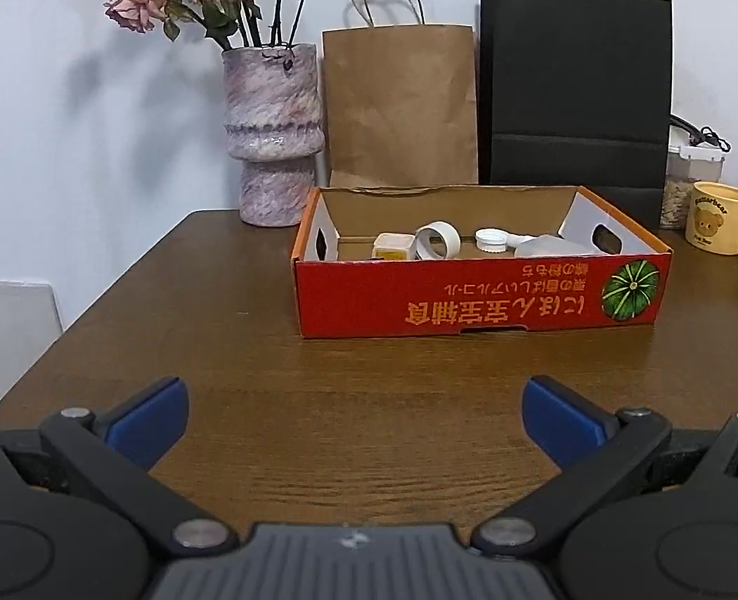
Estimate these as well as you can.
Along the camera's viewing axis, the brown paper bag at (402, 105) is 67.8 centimetres out.
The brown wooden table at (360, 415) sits 35.7 centimetres from the camera.
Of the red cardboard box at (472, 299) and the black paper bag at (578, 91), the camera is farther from the black paper bag.
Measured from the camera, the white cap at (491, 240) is 61.4 centimetres away.
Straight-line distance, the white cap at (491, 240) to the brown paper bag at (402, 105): 22.7 centimetres.
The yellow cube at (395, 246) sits 55.1 centimetres from the camera.
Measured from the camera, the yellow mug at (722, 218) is 58.2 centimetres away.
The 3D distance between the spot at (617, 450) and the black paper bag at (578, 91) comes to 64.4 centimetres.
